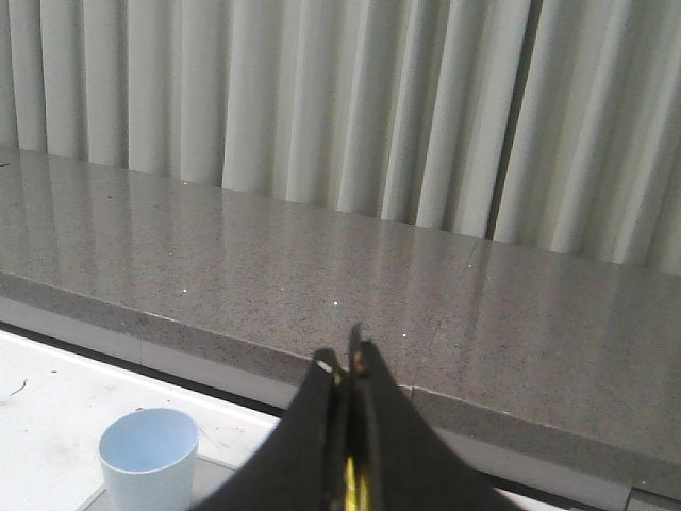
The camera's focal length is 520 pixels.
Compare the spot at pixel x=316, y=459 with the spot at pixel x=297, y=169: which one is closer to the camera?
The spot at pixel x=316, y=459.

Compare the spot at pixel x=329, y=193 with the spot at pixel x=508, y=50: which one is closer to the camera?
The spot at pixel x=508, y=50.

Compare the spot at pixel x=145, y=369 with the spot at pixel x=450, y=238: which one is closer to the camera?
The spot at pixel x=145, y=369.

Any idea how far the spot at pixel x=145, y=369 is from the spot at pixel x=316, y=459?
~706mm.

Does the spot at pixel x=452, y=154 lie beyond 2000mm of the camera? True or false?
False.

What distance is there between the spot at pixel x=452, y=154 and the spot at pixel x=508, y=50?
~227mm.

